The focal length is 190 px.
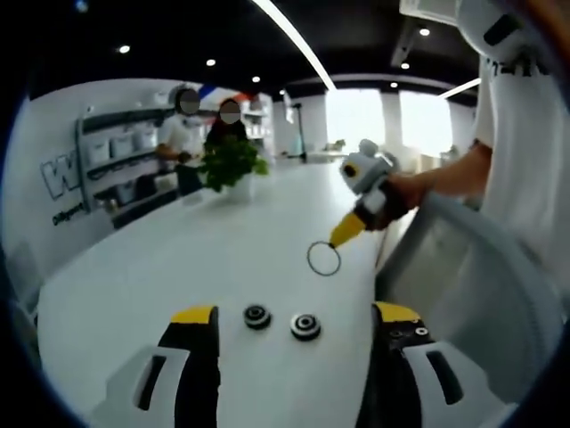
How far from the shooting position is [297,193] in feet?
3.022

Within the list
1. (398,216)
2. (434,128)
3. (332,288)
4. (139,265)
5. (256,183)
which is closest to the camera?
(398,216)

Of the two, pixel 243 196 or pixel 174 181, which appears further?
pixel 174 181

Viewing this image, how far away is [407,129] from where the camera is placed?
12.933ft

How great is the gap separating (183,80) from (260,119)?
7.282ft

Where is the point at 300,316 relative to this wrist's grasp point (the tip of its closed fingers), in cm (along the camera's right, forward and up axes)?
(1.1, 13.5, -8.4)

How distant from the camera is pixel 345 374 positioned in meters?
0.170

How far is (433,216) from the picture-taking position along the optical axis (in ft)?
0.788

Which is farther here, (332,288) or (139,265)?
(139,265)

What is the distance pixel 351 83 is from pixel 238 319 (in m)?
5.718

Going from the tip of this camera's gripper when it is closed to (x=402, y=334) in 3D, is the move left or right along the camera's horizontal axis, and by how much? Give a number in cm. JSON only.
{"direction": "right", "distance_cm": 4.9}

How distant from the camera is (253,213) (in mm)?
729

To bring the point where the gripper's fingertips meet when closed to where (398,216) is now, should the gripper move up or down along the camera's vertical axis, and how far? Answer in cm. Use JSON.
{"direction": "up", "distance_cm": 6.2}

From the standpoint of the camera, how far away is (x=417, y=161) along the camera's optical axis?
4.125 m

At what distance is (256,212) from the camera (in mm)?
733

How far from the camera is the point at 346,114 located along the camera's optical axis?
4.491 meters

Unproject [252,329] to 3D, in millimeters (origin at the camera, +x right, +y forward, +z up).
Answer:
(-59, 252, -171)

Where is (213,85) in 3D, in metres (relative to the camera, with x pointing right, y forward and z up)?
(-1.542, 2.846, 2.650)

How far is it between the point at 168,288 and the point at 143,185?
2.079 meters

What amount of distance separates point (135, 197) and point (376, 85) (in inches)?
227.27

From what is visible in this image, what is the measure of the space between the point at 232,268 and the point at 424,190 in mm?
421

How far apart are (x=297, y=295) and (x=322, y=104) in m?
5.542

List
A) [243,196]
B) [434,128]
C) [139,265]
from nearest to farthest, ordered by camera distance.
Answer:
[139,265] → [243,196] → [434,128]

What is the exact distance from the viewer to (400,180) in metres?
0.274

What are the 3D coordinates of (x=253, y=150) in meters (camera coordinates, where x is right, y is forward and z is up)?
(-0.173, 0.827, 0.316)

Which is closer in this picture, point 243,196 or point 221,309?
point 221,309

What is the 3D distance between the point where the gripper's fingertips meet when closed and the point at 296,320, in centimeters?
15.7
